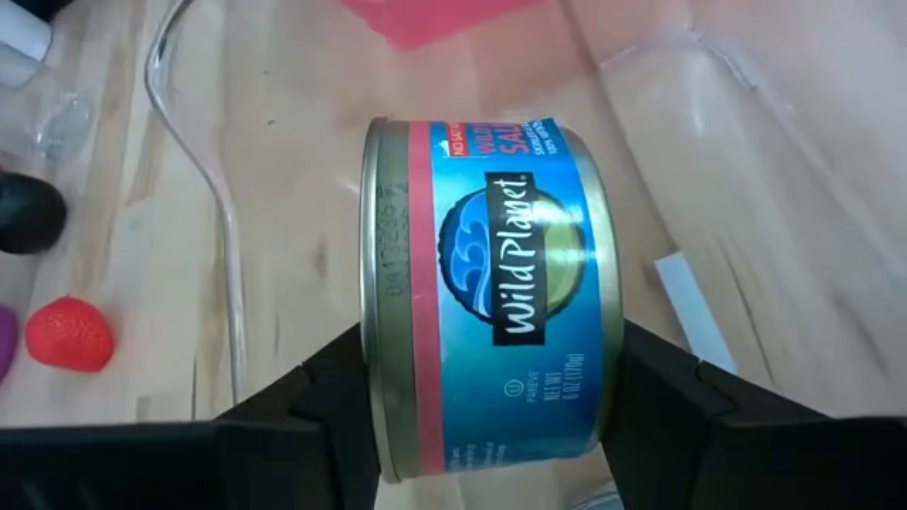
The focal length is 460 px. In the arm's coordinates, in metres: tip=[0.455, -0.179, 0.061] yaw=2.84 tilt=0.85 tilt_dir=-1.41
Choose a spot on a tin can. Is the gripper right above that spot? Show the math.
Tin can: pixel (489, 299)
Going straight down, the gripper lands at: (495, 329)
Offset right in the picture ≈ 0.012 m
Offset up in the picture ≈ -0.002 m
Picture right, in the arm's axes = (cos(yaw), sin(yaw)) = (cos(2.84), sin(2.84)) = (-0.955, 0.297)
Picture up, in the arm's axes = (-sin(yaw), cos(yaw)) = (-0.297, -0.955)
Move = offset right · picture right + offset up · picture up = 0.012 · (-0.955, 0.297) + (-0.002) · (-0.297, -0.955) = (-0.011, 0.005) m
New position = tip + move = (0.455, -0.179) + (-0.011, 0.005) = (0.444, -0.174) m
Length of the move = √((-0.011)² + 0.005²) = 0.012 m
Lined up (within 0.02 m)? 0.012 < 0.02, so yes
